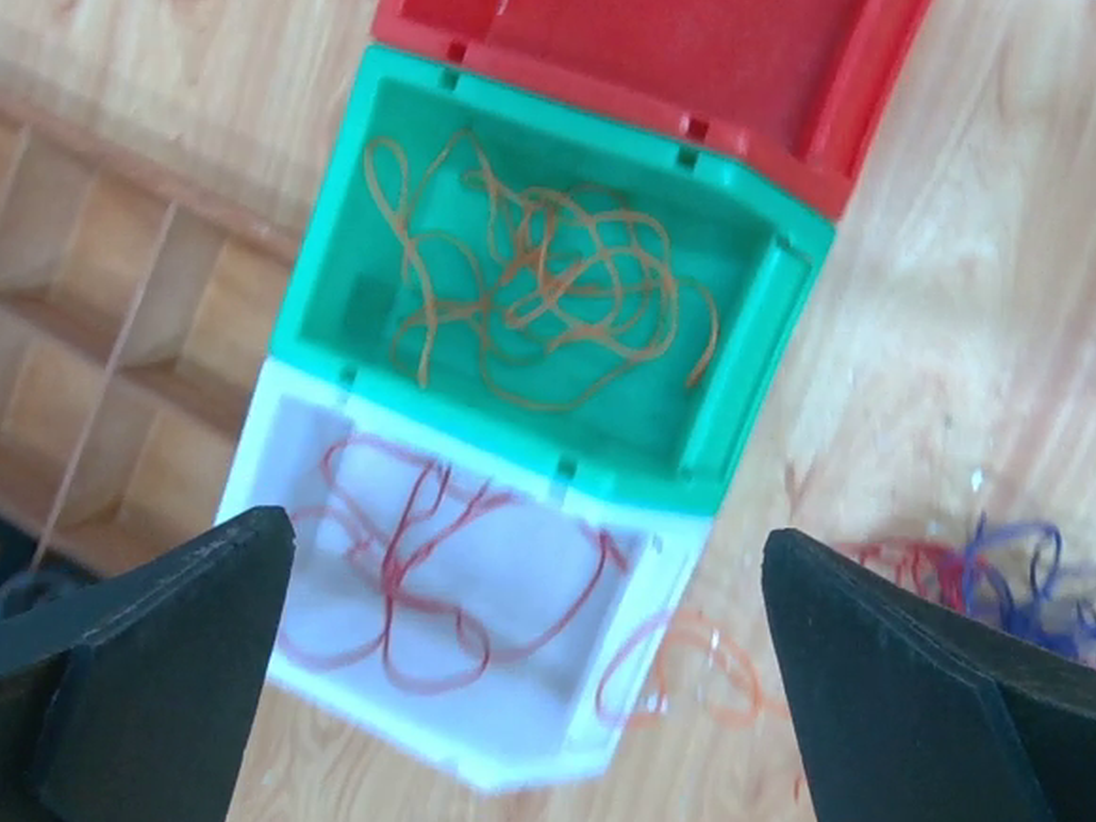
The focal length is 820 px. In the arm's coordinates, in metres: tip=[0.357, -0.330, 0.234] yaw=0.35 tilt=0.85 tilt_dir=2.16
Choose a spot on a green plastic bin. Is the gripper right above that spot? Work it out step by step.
Green plastic bin: pixel (676, 445)
Going straight down, the gripper lands at: (645, 458)
Error right in the picture ≈ 0.011 m
Error up in the picture ≈ 0.004 m
Picture right, in the arm's axes = (cos(yaw), sin(yaw)) = (cos(0.35), sin(0.35)) = (0.939, 0.343)
Picture up, in the arm's axes = (-sin(yaw), cos(yaw)) = (-0.343, 0.939)
Move = error right * picture right + error up * picture up = 0.011 * (0.939, 0.343) + 0.004 * (-0.343, 0.939) = (0.009, 0.008) m
Goal = tip + move = (0.357, -0.330) + (0.009, 0.008) = (0.366, -0.322) m
Length of the move = sqrt(0.009^2 + 0.008^2) = 0.012 m
Lined up (within 0.02 m)? 0.012 < 0.02, so yes
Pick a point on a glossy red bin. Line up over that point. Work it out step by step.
Glossy red bin: pixel (738, 59)
Going straight down, the gripper lands at: (645, 458)
Error right in the picture ≈ 0.030 m
Error up in the picture ≈ 0.163 m
Picture right, in the arm's axes = (cos(yaw), sin(yaw)) = (cos(0.35), sin(0.35)) = (0.939, 0.343)
Picture up, in the arm's axes = (-sin(yaw), cos(yaw)) = (-0.343, 0.939)
Move = error right * picture right + error up * picture up = 0.030 * (0.939, 0.343) + 0.163 * (-0.343, 0.939) = (-0.028, 0.163) m
Goal = tip + move = (0.357, -0.330) + (-0.028, 0.163) = (0.329, -0.167) m
Length of the move = sqrt((-0.028)^2 + 0.163^2) = 0.165 m
Lined up before moving (within 0.02 m)? 0.165 >= 0.02, so no
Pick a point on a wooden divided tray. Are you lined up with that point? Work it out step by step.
Wooden divided tray: pixel (49, 289)
Going straight down, the gripper lands at: (645, 458)
Error right in the picture ≈ -0.310 m
Error up in the picture ≈ 0.073 m
Picture right, in the arm's axes = (cos(yaw), sin(yaw)) = (cos(0.35), sin(0.35)) = (0.939, 0.343)
Picture up, in the arm's axes = (-sin(yaw), cos(yaw)) = (-0.343, 0.939)
Move = error right * picture right + error up * picture up = -0.310 * (0.939, 0.343) + 0.073 * (-0.343, 0.939) = (-0.316, -0.038) m
Goal = tip + move = (0.357, -0.330) + (-0.316, -0.038) = (0.041, -0.368) m
Length of the move = sqrt((-0.316)^2 + (-0.038)^2) = 0.318 m
Lined up (within 0.02 m)? 0.318 >= 0.02, so no
